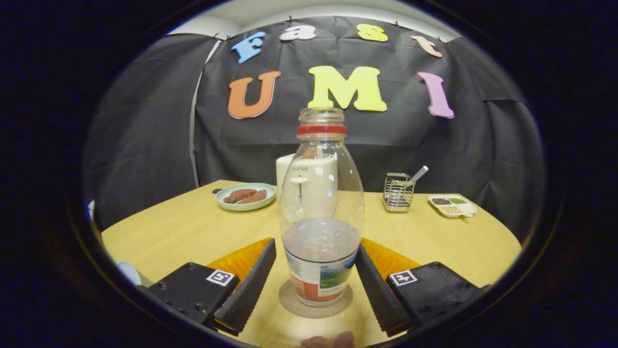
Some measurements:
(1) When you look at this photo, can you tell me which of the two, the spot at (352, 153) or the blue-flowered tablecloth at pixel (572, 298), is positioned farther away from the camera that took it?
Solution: Not in this picture
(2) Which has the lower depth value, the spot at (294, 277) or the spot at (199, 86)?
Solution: spot at (294, 277)
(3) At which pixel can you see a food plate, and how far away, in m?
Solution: (245, 197), 0.496 m
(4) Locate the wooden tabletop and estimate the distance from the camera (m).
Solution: (192, 231), 0.285 m
